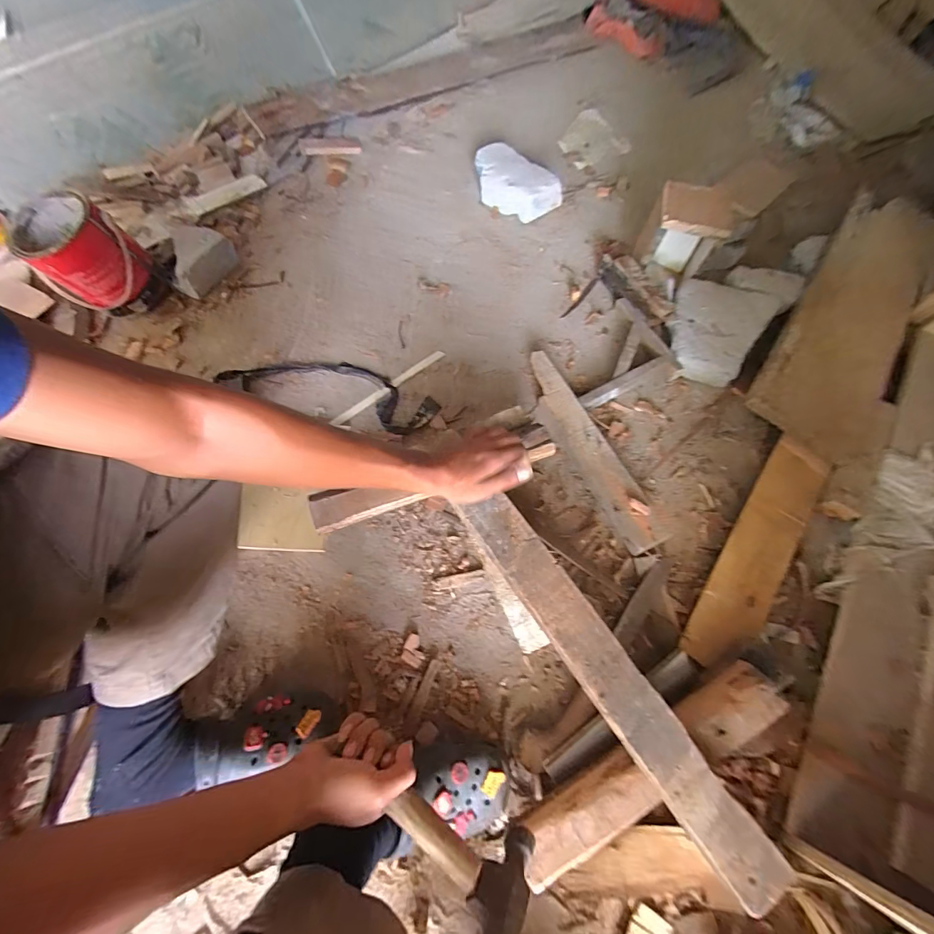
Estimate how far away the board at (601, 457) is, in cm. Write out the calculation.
Edge pixels: (530, 357), (661, 544)
Physical size: about 39.5 cm
Size in pixels = sqrt((661 - 530)^2 + (544 - 357)^2) = 228 px
Focal length: about 400 px
Depth = focal length * physical size / size in pixels = 400 * 39.5 / 228 = 69.3 cm
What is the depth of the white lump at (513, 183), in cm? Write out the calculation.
Edge pixels: (475, 153), (561, 205)
Physical size: about 23.6 cm
Size in pixels = sqrt((561 - 475)^2 + (205 - 153)^2) = 100 px
Depth = focal length * physical size / size in pixels = 400 * 23.6 / 100 = 94.4 cm
